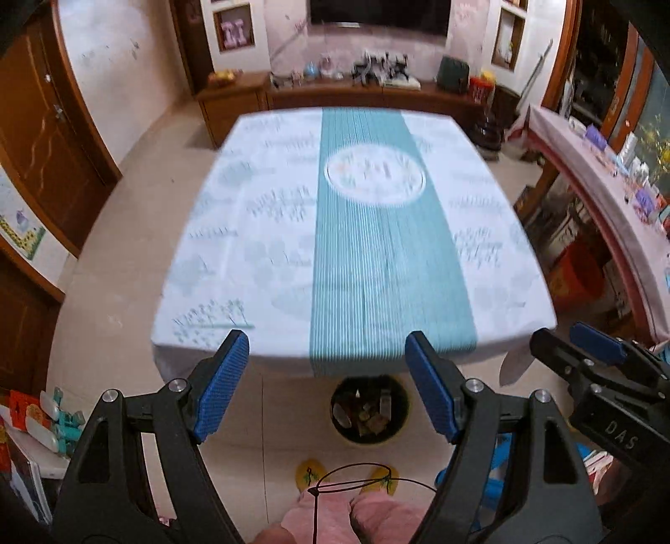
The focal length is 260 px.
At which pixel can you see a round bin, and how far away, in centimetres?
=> x=369, y=412, 69.1 cm
